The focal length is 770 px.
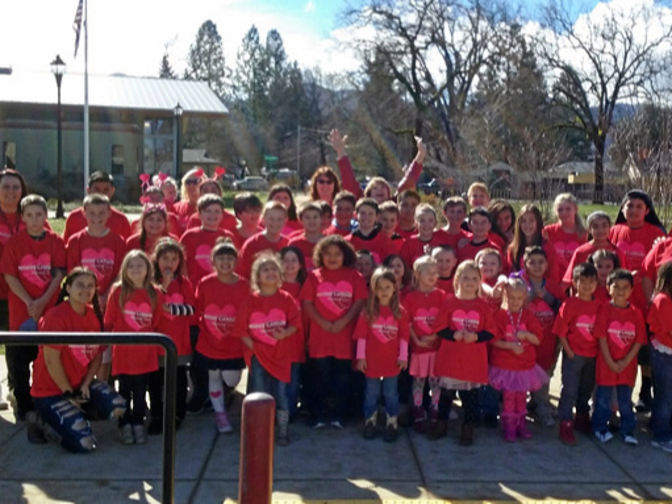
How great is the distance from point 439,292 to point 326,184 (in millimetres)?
1959

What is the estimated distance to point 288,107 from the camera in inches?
3140

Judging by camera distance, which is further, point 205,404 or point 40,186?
point 40,186

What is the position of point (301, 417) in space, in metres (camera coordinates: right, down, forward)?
(-0.26, 1.28, 5.94)

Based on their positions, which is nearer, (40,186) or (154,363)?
(154,363)

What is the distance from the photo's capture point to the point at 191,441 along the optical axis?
5.34 metres

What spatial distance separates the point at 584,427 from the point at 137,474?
3140mm

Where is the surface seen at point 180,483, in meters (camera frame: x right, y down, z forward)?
(-0.92, 1.37, 4.56)

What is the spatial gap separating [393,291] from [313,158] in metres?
74.0

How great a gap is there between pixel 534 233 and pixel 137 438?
337 cm

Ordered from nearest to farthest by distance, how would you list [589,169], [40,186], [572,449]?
[572,449], [40,186], [589,169]

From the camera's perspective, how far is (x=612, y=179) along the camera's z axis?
20.6 meters

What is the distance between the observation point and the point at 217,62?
79436 millimetres

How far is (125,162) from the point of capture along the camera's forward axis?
38187 millimetres

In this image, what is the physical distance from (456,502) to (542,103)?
1505 inches

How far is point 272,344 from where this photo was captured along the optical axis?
5.37 metres

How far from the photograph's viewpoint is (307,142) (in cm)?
7918

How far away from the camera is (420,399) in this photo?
5644 mm

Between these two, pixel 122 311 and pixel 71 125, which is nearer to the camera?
pixel 122 311

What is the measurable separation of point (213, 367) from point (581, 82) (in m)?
42.1

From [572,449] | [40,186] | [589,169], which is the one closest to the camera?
[572,449]

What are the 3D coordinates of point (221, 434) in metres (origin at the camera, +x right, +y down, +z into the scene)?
(-0.81, 1.30, 5.47)

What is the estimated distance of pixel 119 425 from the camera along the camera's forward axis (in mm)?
5417
